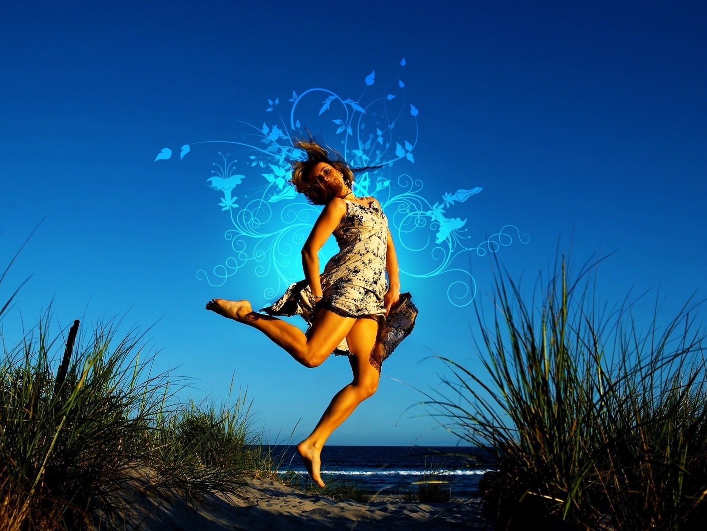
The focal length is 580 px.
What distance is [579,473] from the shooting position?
2004mm

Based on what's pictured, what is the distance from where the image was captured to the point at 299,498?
4.85 meters

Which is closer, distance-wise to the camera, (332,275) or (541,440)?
(541,440)

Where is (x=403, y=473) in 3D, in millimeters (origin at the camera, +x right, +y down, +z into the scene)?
(1667, 6991, 19454)

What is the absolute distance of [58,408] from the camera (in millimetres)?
2773

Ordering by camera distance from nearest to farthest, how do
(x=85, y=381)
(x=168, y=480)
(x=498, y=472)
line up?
(x=498, y=472)
(x=85, y=381)
(x=168, y=480)

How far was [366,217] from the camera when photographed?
396 centimetres

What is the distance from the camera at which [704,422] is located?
2370mm

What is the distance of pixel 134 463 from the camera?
360 cm

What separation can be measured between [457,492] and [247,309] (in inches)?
346

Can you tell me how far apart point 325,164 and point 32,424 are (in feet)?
8.13

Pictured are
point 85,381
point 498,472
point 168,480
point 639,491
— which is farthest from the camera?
point 168,480

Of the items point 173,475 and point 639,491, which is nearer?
point 639,491

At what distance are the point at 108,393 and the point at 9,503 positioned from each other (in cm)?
90

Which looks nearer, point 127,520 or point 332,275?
point 127,520

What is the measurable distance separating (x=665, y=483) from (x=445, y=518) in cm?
200

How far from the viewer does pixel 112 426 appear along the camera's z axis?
2881mm

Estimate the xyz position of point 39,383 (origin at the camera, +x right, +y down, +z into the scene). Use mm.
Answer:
(-1580, 593, 2862)

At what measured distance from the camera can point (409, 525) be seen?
3662mm

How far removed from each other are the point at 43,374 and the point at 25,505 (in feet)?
3.07

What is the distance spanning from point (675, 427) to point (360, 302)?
194cm

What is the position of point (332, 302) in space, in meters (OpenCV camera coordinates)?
(-0.13, 0.23, 3.70)

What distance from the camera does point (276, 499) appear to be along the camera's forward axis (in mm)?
4720
